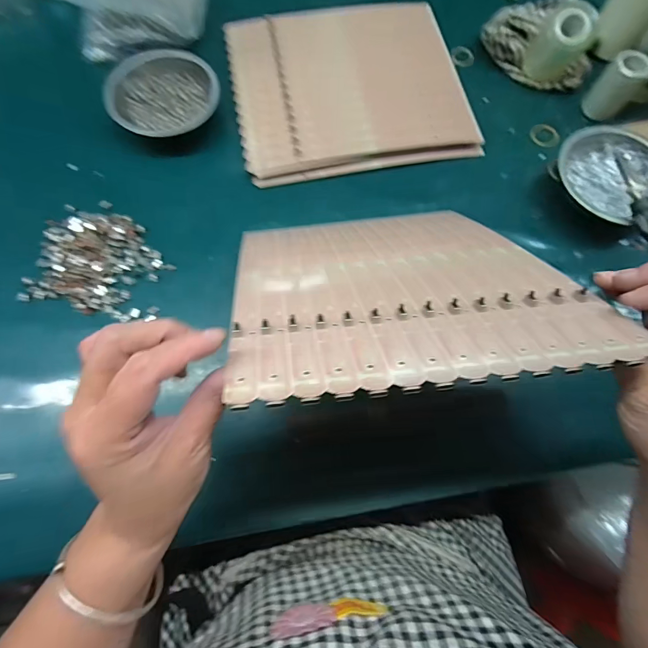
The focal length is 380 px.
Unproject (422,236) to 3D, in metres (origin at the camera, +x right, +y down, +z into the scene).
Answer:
(0.095, -0.084, 0.370)

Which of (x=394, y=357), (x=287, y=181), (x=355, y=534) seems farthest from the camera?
(x=287, y=181)

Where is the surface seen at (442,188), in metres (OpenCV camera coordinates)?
(0.142, -0.162, 0.461)

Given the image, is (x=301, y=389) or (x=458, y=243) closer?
(x=301, y=389)

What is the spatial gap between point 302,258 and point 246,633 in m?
0.27

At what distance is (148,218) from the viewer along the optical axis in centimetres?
42.7

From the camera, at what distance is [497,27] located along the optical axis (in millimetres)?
489

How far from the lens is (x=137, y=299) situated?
0.40 metres

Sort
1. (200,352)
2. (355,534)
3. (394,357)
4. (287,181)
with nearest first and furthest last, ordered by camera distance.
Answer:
1. (200,352)
2. (394,357)
3. (355,534)
4. (287,181)

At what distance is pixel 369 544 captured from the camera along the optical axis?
38.7 cm

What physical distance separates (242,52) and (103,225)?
288mm

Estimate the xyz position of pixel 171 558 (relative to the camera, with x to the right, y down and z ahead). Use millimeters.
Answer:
(-164, 251, 408)

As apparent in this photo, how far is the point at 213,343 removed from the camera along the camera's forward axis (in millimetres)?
195

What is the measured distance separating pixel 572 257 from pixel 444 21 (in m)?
0.40

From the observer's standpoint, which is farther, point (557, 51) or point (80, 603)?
point (557, 51)

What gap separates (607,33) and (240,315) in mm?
621

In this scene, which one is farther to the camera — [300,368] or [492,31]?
[492,31]

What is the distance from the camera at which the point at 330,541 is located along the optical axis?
380 millimetres

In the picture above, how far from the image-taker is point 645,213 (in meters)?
0.40

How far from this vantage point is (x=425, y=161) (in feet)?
1.53

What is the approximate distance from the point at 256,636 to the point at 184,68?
0.58m

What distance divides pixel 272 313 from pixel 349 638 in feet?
0.64

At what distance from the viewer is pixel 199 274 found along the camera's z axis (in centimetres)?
40.6
